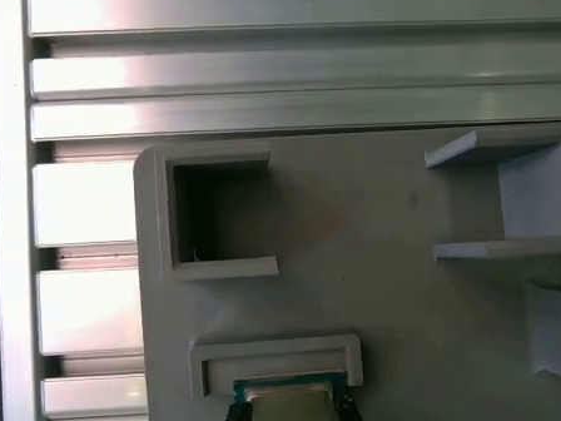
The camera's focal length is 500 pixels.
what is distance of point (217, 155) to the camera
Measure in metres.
0.141
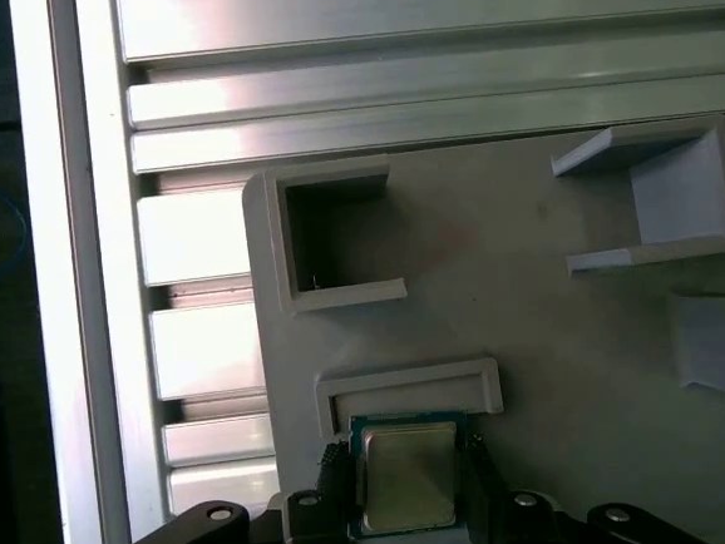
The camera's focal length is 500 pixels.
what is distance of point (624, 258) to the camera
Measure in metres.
0.132
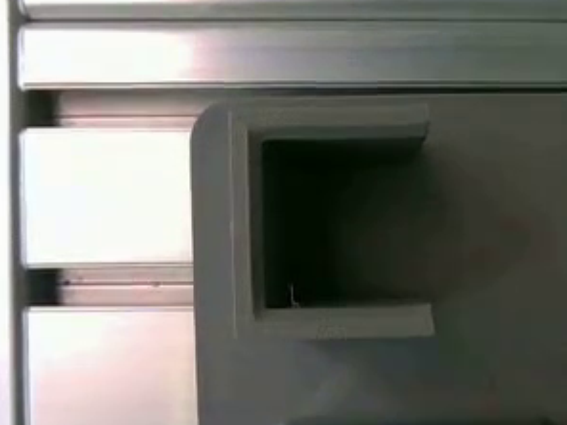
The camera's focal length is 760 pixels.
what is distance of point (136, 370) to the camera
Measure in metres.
0.171
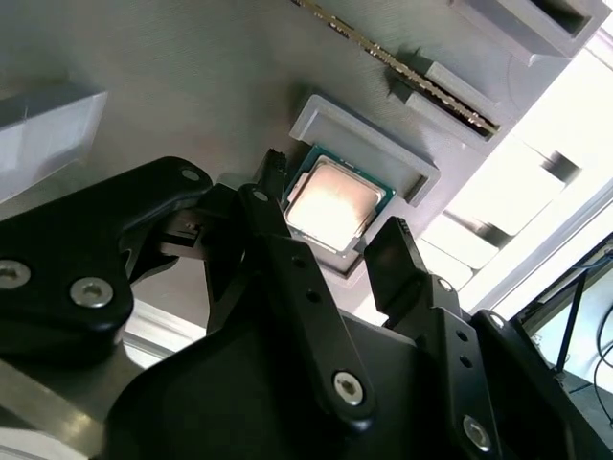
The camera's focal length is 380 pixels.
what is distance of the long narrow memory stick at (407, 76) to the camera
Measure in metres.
0.114
